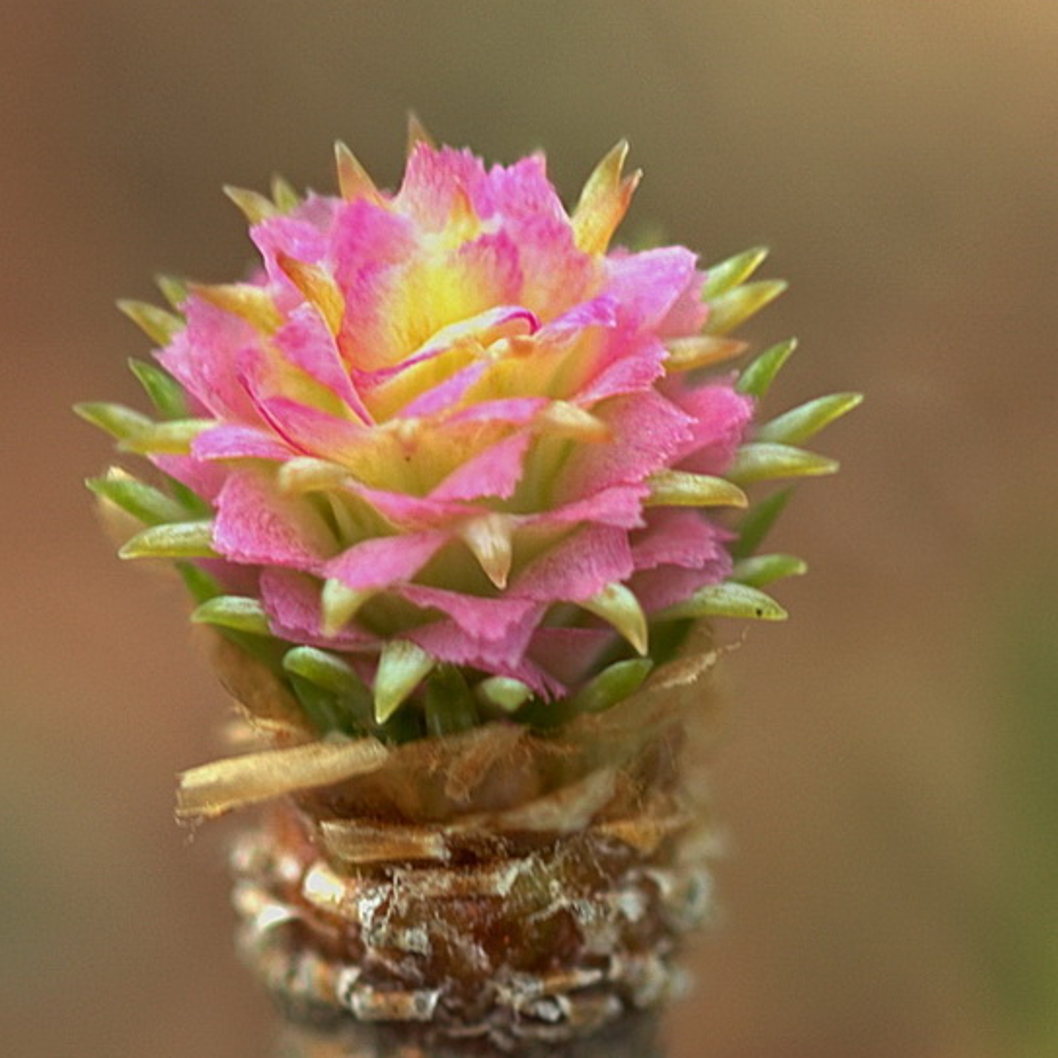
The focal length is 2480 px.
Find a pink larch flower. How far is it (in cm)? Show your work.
Pixel: (454, 435)
Opposite edges: (92, 417), (840, 406)
Size in pixels = sqrt((840 - 92)**2 + (417 - 406)**2) = 748 px
Actual size ~ 1.3 cm
Depth = focal length * actual size / size in pixels = 2480 * 1.3 / 748 = 4.3 cm
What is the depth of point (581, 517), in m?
0.042
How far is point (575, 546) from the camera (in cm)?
4.3
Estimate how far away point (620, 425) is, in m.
0.043
